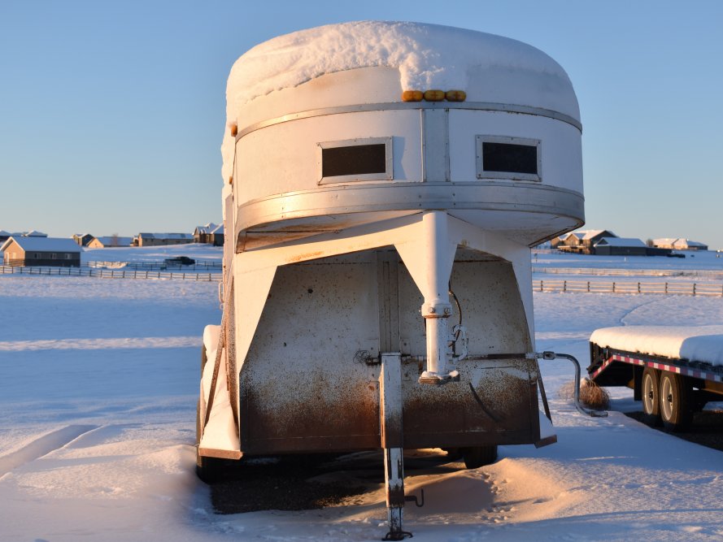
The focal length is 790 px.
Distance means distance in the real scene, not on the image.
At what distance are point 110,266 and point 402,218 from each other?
69.8 meters

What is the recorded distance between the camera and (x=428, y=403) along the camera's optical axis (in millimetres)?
7148

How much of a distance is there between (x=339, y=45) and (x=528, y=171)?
66.6 inches

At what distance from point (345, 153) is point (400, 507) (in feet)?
8.85

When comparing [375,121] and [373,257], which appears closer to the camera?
[375,121]

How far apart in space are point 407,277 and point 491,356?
1075 mm

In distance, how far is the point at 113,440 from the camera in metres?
9.69

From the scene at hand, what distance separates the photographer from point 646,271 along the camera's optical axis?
6217 centimetres

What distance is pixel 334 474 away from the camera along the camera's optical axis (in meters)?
8.77

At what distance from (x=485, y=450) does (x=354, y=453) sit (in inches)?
80.9

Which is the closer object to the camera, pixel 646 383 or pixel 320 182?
pixel 320 182

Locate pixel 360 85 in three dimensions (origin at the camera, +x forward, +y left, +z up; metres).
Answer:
(5.76, 0.01, 1.35)

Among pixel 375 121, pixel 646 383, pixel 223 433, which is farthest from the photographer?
pixel 646 383

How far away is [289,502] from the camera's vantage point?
7549 mm

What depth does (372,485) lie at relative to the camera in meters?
8.12

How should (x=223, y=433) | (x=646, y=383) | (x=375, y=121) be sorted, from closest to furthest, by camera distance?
1. (x=375, y=121)
2. (x=223, y=433)
3. (x=646, y=383)

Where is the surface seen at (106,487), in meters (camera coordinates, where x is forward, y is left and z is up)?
(7.17, 2.30, -1.95)

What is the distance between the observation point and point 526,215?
6.07 m

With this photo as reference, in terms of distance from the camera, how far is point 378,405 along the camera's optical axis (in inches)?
277

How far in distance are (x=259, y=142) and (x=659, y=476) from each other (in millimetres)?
4681

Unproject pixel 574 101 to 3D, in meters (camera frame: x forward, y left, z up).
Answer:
(6.53, -1.76, 1.40)

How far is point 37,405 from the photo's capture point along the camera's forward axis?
1308 cm

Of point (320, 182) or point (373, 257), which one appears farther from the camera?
point (373, 257)
